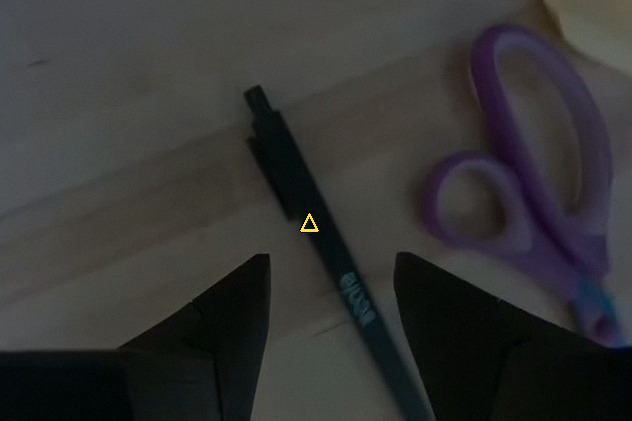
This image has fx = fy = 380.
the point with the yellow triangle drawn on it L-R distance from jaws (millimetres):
9 to the left
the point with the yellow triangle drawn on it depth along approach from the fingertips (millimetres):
22
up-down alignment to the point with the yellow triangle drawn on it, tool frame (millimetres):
8 up
